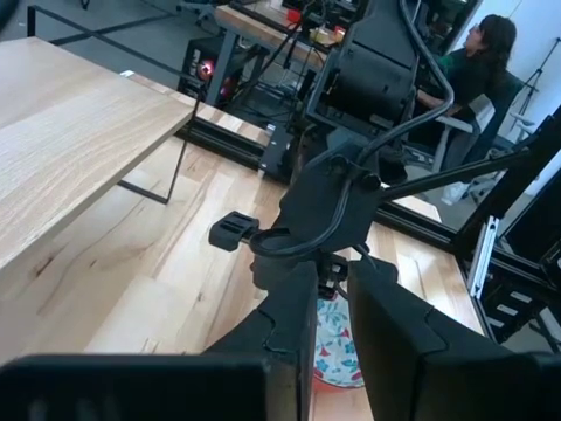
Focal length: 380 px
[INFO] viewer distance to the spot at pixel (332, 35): 75.7 inches
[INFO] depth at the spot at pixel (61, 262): 15.8 inches
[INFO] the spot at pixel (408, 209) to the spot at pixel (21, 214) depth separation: 20.6 inches
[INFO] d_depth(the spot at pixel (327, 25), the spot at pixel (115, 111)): 62.9 inches
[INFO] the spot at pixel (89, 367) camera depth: 1.4 inches
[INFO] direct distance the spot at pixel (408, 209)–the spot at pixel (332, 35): 57.5 inches
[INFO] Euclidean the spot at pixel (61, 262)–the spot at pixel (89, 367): 16.6 inches
